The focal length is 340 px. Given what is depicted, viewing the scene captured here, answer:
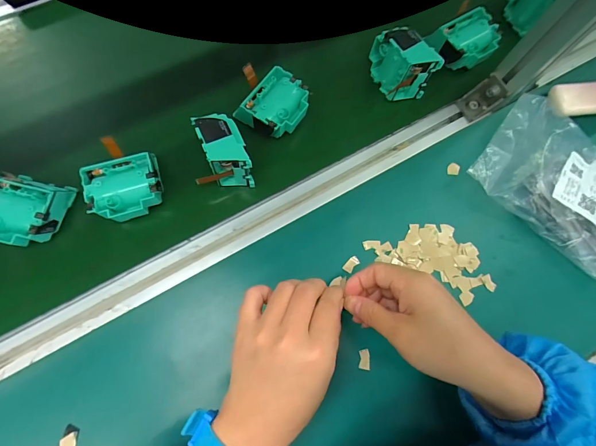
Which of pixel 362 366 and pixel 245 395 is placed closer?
pixel 245 395

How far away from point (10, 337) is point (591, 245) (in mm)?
651

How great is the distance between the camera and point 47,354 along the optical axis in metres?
0.349

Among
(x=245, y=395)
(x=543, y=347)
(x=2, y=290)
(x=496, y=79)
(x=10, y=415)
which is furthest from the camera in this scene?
(x=496, y=79)

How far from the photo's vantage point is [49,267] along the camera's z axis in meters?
0.387

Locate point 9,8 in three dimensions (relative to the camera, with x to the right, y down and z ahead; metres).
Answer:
(-0.402, -0.299, 0.470)

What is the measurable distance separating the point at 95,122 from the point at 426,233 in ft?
1.473

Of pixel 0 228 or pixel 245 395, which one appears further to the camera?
pixel 0 228

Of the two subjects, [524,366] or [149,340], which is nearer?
[524,366]

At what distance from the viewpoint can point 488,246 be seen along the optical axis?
401 mm

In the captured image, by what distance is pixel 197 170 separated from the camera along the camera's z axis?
1.373 ft

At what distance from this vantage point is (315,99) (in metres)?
0.455

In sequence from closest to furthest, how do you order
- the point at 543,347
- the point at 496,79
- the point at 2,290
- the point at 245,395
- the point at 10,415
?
the point at 245,395, the point at 543,347, the point at 10,415, the point at 2,290, the point at 496,79

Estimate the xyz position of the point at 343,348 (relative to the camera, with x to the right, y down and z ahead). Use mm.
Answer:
(50, 139, 371)

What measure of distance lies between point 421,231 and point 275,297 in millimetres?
218

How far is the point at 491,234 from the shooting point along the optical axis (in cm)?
40.7

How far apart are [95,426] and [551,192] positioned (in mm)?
548

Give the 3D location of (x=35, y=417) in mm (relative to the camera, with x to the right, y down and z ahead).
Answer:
(-259, 192, 333)

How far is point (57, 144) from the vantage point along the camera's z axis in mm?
434

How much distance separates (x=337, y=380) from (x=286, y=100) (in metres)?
0.325

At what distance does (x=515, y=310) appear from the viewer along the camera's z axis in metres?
0.383

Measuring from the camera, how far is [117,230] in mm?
403

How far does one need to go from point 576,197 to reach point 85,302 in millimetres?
552
